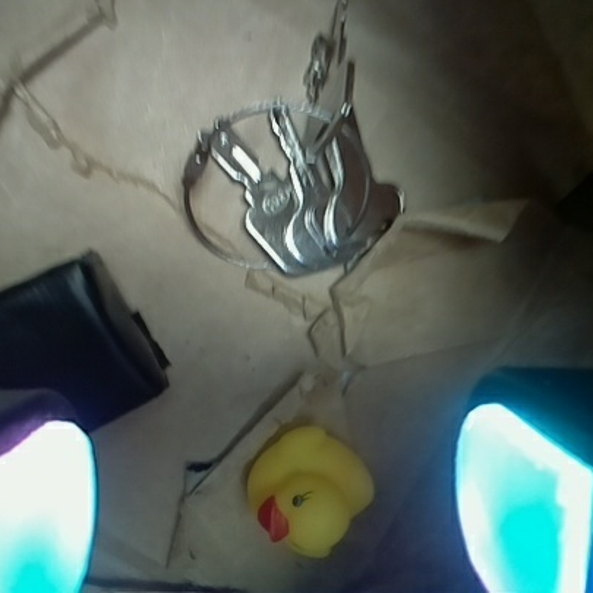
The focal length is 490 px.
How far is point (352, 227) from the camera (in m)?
0.138
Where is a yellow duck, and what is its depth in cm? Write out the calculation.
Position in the image: (309, 483)
Endpoints: (269, 534), (342, 444)
Apparent size = √((342 - 269)² + (534 - 444)²) = 116 px
True size ≈ 3.1 cm
Distance from the camera = focal length · true size / apparent size = 490 · 3.1 / 116 = 13.1 cm
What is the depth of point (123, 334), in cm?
11.9
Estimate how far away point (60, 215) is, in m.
0.134
